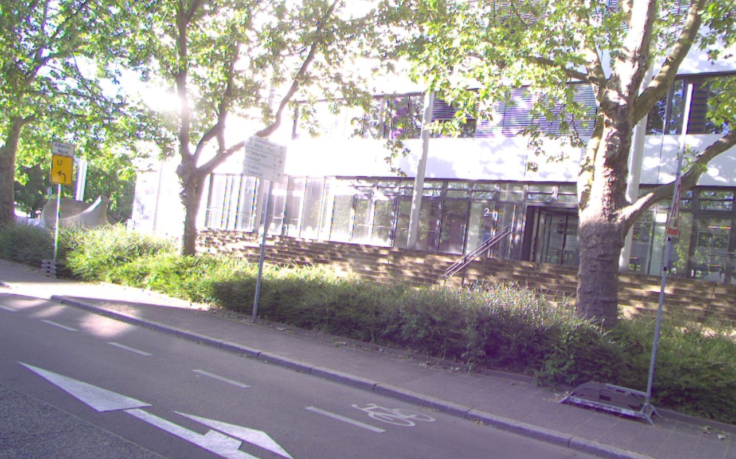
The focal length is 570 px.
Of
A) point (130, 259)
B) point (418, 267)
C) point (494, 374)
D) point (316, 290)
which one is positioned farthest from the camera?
point (418, 267)

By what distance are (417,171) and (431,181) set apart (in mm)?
4569

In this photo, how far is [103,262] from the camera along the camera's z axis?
1517 cm

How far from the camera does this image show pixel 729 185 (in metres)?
17.7

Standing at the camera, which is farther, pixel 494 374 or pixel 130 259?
pixel 130 259

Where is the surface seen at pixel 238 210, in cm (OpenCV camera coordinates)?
(-718, -95, 3276)

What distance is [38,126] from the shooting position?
22311mm

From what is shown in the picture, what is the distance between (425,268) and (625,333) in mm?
10405

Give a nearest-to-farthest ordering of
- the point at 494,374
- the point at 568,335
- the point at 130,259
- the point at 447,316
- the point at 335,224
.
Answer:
the point at 568,335
the point at 494,374
the point at 447,316
the point at 130,259
the point at 335,224

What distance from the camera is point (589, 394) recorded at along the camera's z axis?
273 inches

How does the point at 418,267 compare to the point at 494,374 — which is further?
the point at 418,267

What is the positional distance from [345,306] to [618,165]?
214 inches

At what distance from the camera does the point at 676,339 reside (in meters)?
8.55

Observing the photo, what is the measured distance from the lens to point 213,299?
12.7 m

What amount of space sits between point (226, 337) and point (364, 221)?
66.1 feet

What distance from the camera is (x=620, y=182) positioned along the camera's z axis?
8.35m

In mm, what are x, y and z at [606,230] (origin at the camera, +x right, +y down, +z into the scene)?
(3603, 11, 8263)

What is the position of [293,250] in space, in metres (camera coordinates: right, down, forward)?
(-2.81, 0.81, 22.28)

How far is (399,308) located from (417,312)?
32 cm

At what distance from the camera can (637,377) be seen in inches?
286

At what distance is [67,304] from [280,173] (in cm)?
511

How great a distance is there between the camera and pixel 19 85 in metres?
19.0

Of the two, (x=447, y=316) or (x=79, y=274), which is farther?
(x=79, y=274)
